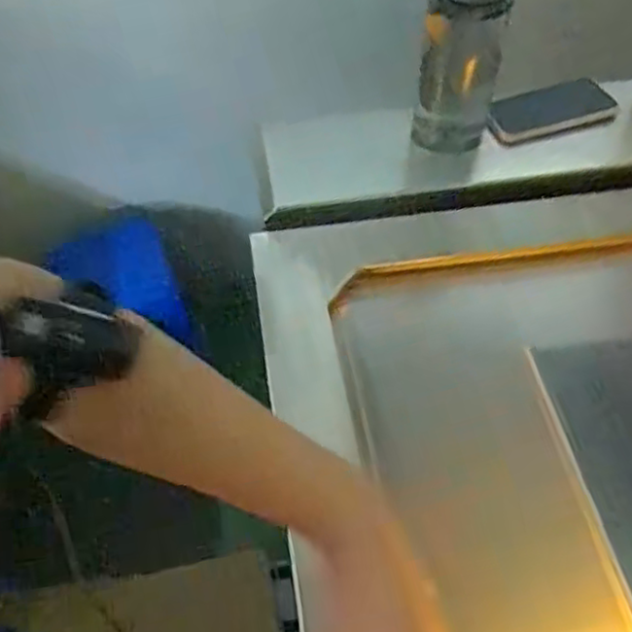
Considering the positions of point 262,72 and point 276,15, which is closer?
point 276,15

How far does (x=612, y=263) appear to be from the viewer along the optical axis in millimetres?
797

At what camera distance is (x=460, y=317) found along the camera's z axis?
30.30 inches

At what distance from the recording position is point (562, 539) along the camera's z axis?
2.075ft

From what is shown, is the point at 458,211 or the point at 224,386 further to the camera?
the point at 458,211

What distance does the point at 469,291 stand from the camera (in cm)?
78.2

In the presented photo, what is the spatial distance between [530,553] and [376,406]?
0.210m

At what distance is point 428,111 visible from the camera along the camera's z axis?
89.5 cm

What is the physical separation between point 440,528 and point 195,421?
339 millimetres

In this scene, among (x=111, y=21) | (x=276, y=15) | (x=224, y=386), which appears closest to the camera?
(x=224, y=386)

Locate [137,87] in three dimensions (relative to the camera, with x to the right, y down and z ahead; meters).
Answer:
(-0.302, -0.388, 1.098)

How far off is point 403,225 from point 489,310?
137 mm

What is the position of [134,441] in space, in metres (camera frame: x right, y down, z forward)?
(-0.114, 0.079, 0.421)

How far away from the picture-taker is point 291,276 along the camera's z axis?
0.780m

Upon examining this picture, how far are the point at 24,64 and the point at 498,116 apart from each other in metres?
0.702

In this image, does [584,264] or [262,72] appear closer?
[584,264]

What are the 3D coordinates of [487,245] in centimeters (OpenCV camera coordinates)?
(19.9, -8.3, 80.0)

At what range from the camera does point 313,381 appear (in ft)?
2.590

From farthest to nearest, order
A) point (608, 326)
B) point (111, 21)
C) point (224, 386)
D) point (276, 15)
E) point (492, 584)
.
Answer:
point (276, 15) → point (111, 21) → point (608, 326) → point (492, 584) → point (224, 386)

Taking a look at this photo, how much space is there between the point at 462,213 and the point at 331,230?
0.158 meters

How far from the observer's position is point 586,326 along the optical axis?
0.755 meters

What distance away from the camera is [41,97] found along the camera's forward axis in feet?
3.495

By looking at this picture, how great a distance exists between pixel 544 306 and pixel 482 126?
0.248 m
